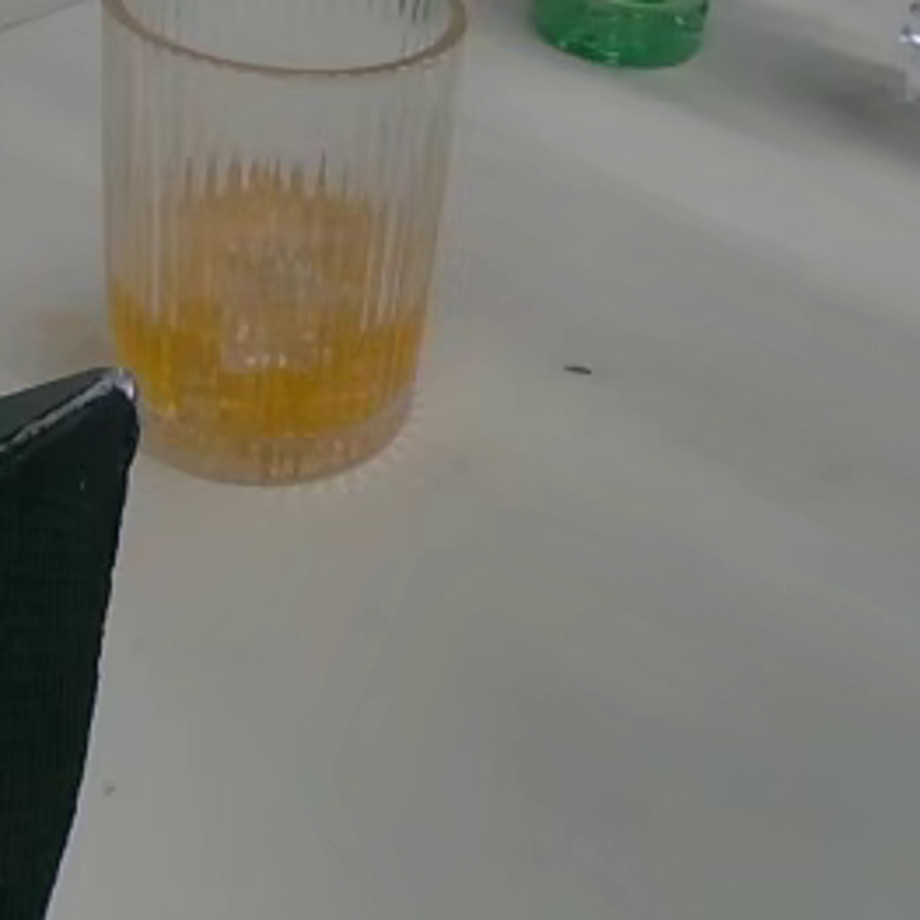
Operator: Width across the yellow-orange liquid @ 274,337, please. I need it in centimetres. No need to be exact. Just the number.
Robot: 6
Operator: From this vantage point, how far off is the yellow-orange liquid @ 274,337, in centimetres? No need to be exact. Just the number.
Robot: 28
